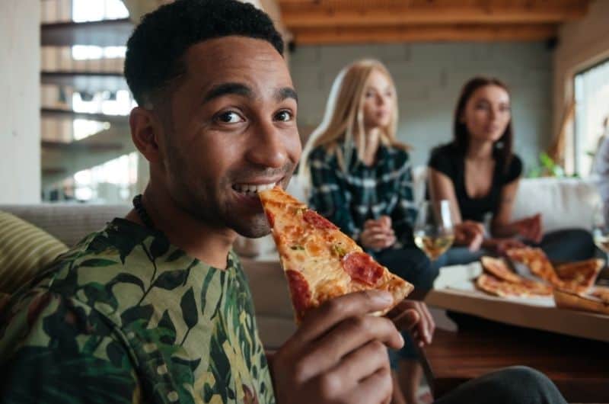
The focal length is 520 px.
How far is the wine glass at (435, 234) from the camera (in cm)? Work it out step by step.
Endpoints: (448, 200), (415, 243)
Physical span: about 15.1 cm
Span in the image = sqrt((448 - 415)^2 + (243 - 200)^2) = 54 px
Depth = focal length * physical span / span in the image = 520 * 15.1 / 54 = 145.4 cm
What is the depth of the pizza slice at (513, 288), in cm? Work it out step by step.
Endpoints: (474, 282), (552, 293)
Physical span: about 19.5 cm
Span in the image = sqrt((552 - 474)^2 + (293 - 282)^2) = 79 px
Depth = focal length * physical span / span in the image = 520 * 19.5 / 79 = 128.4 cm
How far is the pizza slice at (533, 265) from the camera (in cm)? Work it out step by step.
Endpoints: (509, 248), (563, 285)
Physical span: about 18.5 cm
Span in the image = sqrt((563 - 509)^2 + (285 - 248)^2) = 65 px
Depth = focal length * physical span / span in the image = 520 * 18.5 / 65 = 148.0 cm
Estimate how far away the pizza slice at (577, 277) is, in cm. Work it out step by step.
Endpoints: (556, 271), (604, 263)
Physical span: about 13.3 cm
Span in the image = sqrt((604 - 556)^2 + (271 - 263)^2) = 49 px
Depth = focal length * physical span / span in the image = 520 * 13.3 / 49 = 141.1 cm
